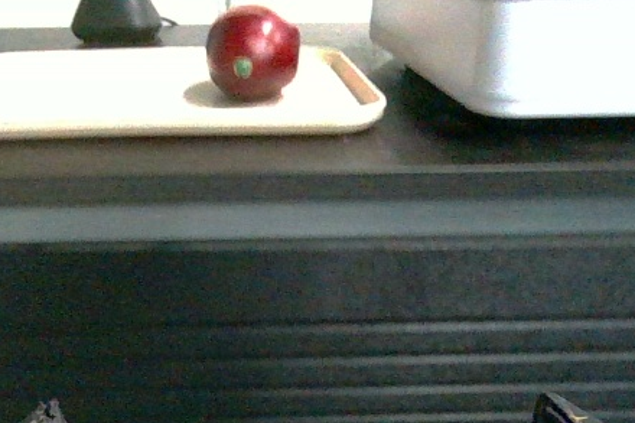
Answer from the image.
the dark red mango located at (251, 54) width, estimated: 0.060 m
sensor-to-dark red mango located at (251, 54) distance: 0.354 m
